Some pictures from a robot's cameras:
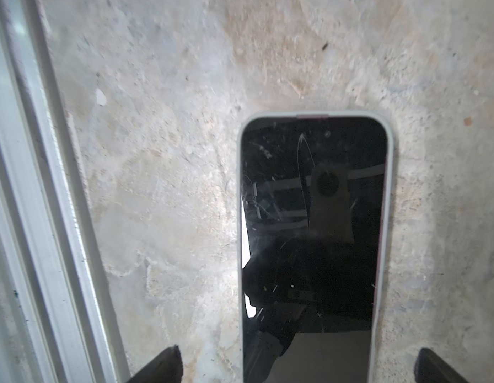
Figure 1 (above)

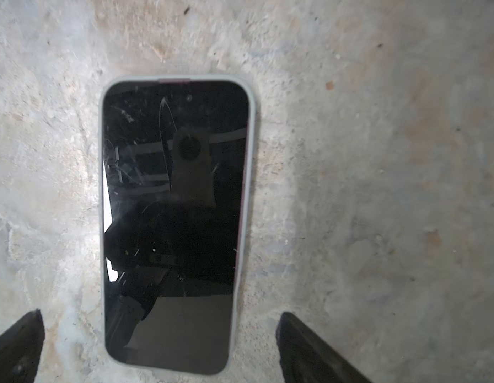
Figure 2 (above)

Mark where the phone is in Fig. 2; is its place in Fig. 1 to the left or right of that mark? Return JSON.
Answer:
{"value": "right"}
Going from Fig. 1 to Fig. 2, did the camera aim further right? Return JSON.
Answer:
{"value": "yes"}
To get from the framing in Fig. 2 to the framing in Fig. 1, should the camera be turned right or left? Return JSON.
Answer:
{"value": "left"}
